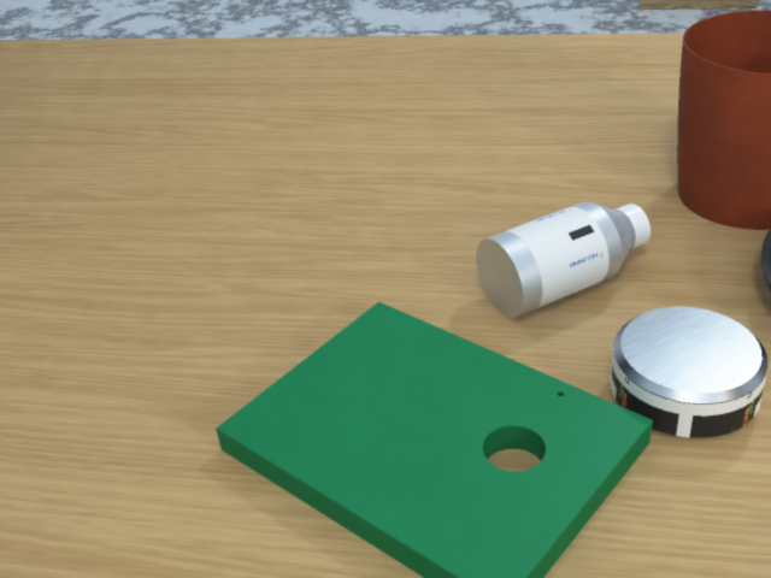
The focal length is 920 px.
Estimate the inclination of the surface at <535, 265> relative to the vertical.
39 deg.
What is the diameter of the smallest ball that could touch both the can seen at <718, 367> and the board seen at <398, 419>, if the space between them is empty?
0.6 centimetres.
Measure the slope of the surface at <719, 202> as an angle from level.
84 deg.
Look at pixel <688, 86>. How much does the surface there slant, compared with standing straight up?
3 deg.
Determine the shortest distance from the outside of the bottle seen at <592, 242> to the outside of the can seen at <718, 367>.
5.6 centimetres.
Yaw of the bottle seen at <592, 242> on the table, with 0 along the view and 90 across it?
65 deg.
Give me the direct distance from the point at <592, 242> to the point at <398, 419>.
18.4 centimetres.
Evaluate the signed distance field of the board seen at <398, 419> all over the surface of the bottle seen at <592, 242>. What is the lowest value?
4.4 centimetres.
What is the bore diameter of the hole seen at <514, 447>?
3.4 centimetres.
